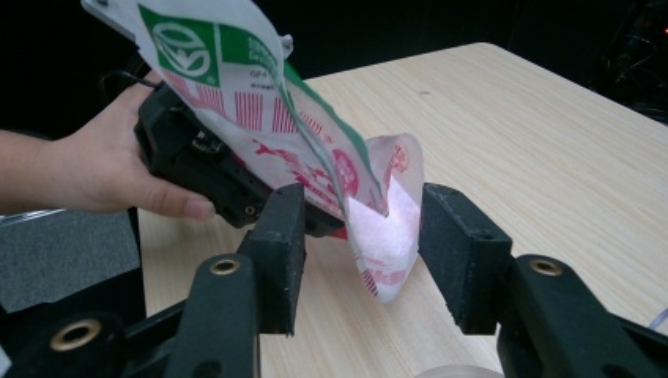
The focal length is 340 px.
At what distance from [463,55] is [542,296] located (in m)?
0.594

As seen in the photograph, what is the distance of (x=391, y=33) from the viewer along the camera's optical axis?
137.4 centimetres

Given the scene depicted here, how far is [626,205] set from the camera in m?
0.323

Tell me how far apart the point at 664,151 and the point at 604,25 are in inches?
45.56

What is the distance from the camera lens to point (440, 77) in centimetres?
51.2

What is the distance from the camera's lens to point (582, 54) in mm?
1294

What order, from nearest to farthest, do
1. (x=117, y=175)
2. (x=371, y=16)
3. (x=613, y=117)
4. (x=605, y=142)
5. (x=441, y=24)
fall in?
(x=117, y=175) < (x=605, y=142) < (x=613, y=117) < (x=371, y=16) < (x=441, y=24)

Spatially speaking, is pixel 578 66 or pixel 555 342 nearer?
pixel 555 342

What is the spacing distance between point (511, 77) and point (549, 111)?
9.3 cm

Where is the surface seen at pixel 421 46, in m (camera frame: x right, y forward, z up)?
(0.391, 1.517, 0.632)

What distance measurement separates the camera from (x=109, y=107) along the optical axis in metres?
0.211

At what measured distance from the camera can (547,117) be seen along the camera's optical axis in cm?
43.3

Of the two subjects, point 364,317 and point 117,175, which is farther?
point 364,317

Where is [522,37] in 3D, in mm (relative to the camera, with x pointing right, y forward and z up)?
(757, 1364, 608)

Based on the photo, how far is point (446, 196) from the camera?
91 millimetres

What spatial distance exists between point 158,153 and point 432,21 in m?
1.537

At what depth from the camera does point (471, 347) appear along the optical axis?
0.230m

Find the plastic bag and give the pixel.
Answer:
(315, 150)
